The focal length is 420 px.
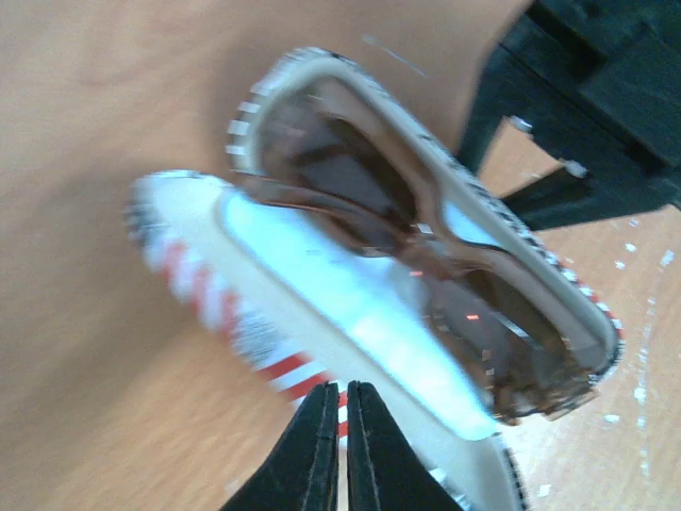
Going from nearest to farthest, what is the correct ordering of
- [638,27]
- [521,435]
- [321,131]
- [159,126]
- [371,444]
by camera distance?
[371,444] < [638,27] < [321,131] < [159,126] < [521,435]

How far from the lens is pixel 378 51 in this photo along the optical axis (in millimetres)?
187

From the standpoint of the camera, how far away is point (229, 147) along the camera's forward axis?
6.40 inches

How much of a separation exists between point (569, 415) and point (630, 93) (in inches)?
5.76

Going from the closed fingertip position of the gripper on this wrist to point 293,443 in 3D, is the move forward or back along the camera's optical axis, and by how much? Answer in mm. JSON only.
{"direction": "back", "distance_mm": 30}

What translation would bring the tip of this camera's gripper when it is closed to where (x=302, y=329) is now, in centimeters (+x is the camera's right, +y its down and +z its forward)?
(-1.3, -1.0, 4.8)

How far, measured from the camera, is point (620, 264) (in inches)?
8.12

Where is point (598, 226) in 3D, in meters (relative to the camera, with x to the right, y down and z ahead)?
(0.131, -0.015, 0.206)

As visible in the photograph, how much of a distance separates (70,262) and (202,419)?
71 millimetres

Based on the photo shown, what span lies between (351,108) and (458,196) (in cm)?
4.5

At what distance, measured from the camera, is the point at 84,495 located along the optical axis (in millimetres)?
133

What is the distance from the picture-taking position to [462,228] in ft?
0.456

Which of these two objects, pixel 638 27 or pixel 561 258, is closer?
pixel 638 27

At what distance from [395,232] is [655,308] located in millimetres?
161

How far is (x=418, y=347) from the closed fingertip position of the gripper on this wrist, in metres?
0.063

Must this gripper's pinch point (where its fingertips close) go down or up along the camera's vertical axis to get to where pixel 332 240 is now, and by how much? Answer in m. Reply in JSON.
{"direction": "up", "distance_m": 0.041}

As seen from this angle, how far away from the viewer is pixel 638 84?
0.093 metres

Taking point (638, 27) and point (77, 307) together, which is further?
point (77, 307)

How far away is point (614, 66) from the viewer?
94 mm

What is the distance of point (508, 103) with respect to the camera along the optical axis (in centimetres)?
12.0

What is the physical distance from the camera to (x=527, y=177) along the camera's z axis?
199 millimetres

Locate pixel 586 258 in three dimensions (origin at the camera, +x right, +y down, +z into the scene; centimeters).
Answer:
(12.2, 0.1, 20.1)

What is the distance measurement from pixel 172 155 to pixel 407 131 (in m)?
0.088

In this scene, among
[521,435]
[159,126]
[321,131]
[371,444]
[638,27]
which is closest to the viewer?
[371,444]

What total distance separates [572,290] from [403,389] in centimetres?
6.7

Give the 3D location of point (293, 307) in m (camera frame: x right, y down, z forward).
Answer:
(-0.015, 0.017, 0.144)
